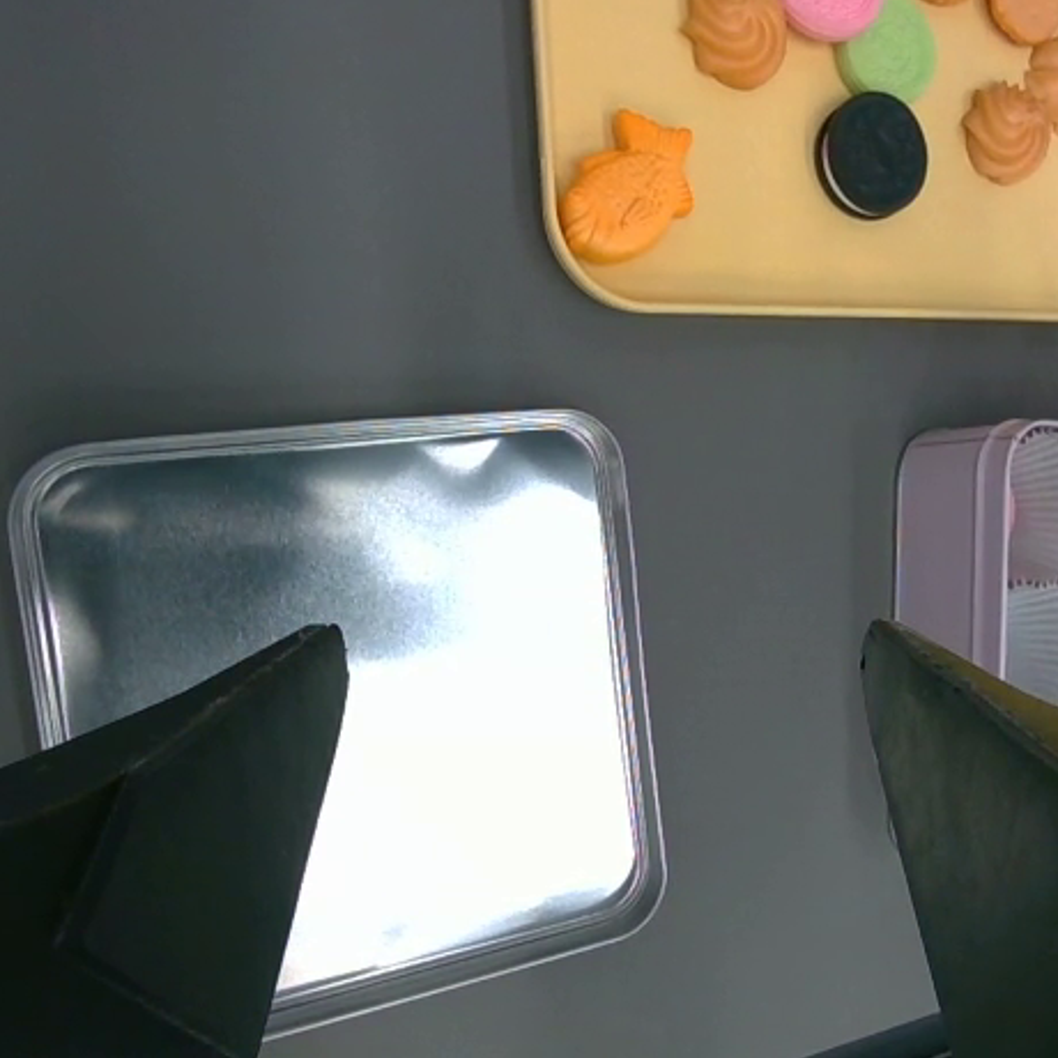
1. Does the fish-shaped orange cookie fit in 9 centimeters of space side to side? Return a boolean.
true
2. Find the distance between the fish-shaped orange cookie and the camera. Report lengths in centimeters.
30.1
